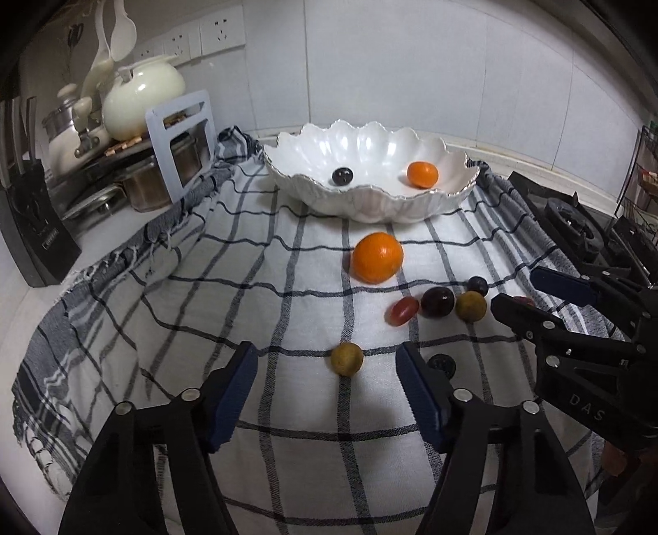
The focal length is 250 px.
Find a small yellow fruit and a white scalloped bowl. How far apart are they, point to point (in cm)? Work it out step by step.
Small yellow fruit: at (348, 355), depth: about 16.0 cm
White scalloped bowl: at (302, 162), depth: about 34.7 cm
Gap in the image plane: about 22.9 cm
Depth gap = 34.7 - 16.0 = 18.7 cm
Straight-line distance = sqrt(gap in the image plane^2 + depth gap^2) = sqrt(22.9^2 + 18.7^2) = 29.6 cm
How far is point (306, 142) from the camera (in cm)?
35.9
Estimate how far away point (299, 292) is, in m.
0.217
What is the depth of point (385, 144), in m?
0.389
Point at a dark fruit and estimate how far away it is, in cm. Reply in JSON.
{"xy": [437, 301], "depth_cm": 18.5}
